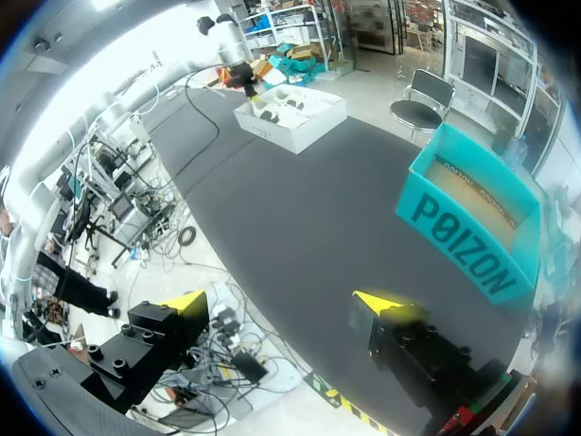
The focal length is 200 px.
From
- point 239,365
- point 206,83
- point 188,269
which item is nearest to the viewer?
point 239,365

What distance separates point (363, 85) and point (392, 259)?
9.897 feet

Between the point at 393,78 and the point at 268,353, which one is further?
the point at 393,78

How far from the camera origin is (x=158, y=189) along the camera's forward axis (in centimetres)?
196.7

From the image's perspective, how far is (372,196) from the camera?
0.51 m

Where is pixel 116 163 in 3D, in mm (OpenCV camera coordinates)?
(-2791, -918, 2229)

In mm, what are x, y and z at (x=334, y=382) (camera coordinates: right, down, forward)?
(95, 335, 298)

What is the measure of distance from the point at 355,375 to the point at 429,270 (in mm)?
285

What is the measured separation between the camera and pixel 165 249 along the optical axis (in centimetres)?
157.3

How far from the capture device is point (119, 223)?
1.47 m

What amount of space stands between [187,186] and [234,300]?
755mm

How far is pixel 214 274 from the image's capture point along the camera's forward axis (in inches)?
52.88

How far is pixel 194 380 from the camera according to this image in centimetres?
71.1

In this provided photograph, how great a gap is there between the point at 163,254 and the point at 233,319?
1.02 metres

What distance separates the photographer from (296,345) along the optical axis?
35.9cm

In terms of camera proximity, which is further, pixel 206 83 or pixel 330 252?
pixel 206 83

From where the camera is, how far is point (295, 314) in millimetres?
397

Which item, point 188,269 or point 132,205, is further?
point 132,205

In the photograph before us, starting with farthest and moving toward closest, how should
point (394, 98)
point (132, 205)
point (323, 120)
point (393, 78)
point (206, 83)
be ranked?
point (206, 83), point (393, 78), point (394, 98), point (132, 205), point (323, 120)

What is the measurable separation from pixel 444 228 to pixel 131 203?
88.86 inches

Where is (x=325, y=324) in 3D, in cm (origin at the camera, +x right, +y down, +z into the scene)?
(7.6, 22.3, 37.2)

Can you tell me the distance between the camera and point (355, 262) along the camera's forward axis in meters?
0.43

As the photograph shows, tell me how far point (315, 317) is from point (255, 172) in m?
0.48
